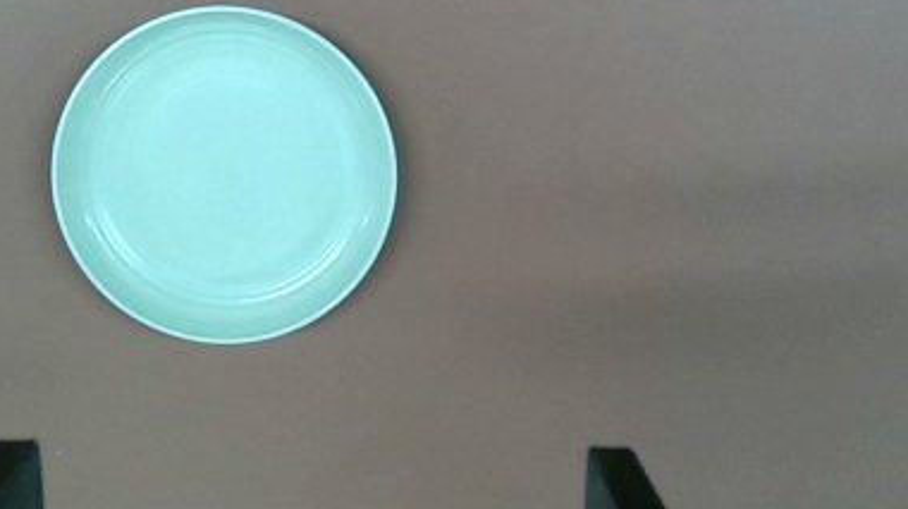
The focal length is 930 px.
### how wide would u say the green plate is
About 7.9in.

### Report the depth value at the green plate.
About 21.8in.

